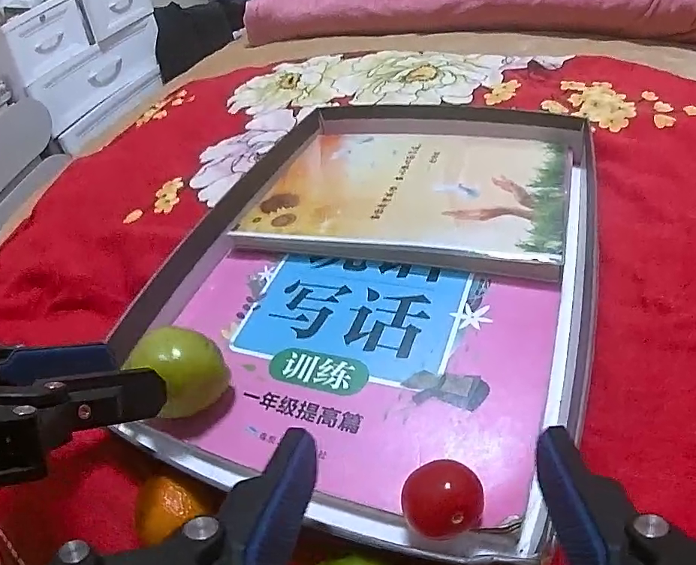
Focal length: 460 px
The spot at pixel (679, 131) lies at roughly 28.1 centimeters from the camera.
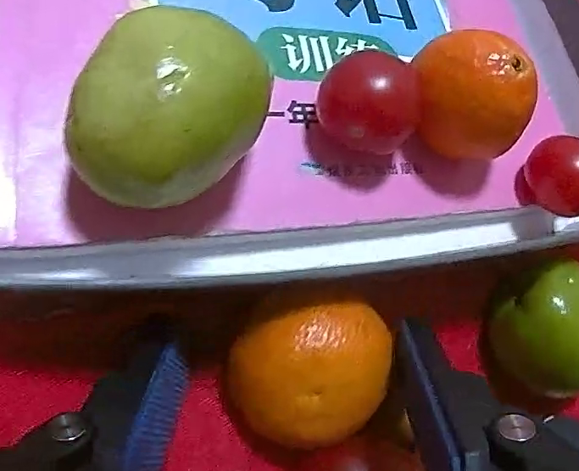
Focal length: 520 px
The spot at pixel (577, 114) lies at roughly 19.5 centimeters from the camera.
